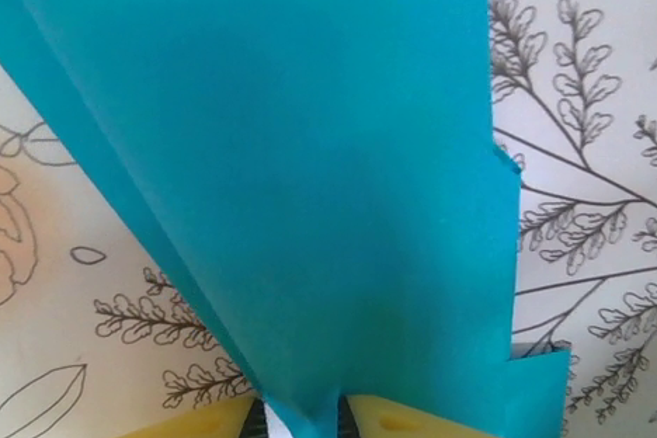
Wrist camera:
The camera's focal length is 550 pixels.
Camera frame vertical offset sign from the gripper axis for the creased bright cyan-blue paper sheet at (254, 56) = Up.
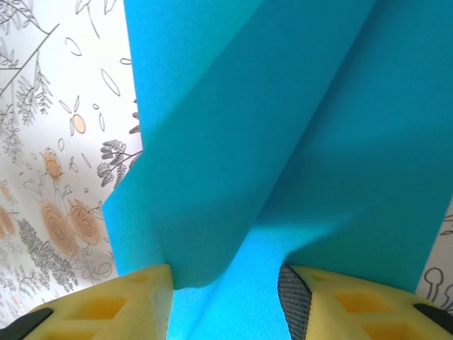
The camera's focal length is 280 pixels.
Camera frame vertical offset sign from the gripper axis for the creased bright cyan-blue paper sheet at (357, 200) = Up.
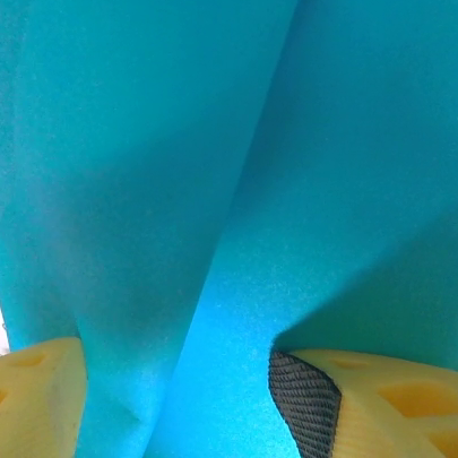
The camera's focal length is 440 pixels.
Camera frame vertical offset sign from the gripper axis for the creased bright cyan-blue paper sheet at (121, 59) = Up.
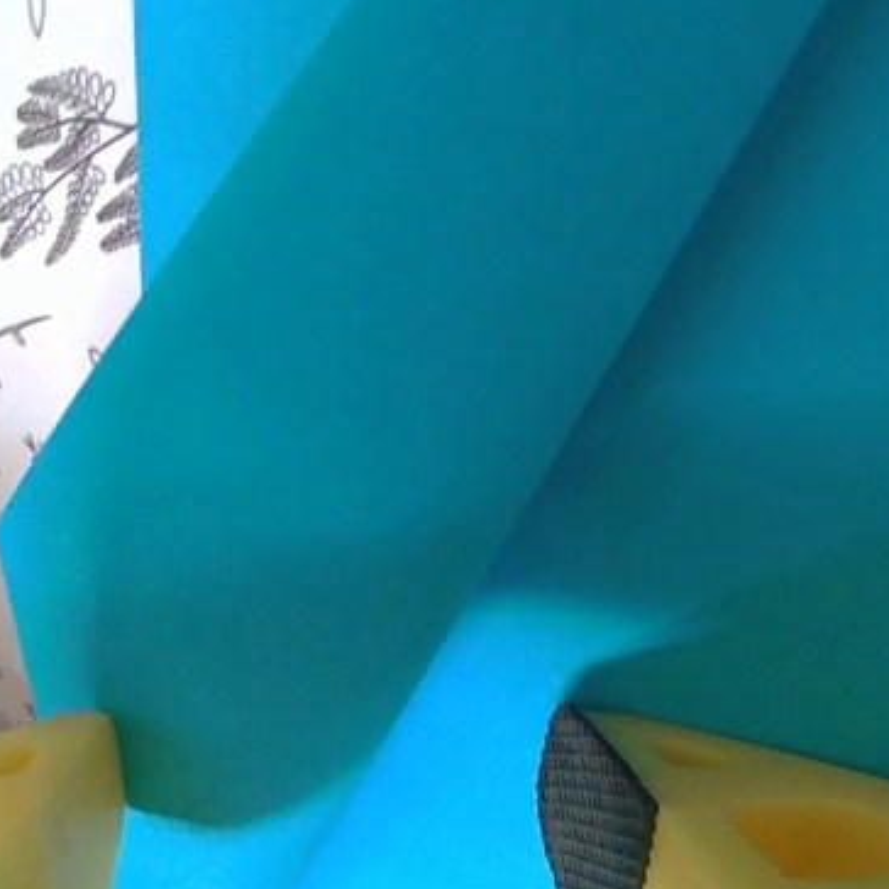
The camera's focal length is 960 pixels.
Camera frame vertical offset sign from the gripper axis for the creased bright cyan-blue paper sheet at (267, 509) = Up.
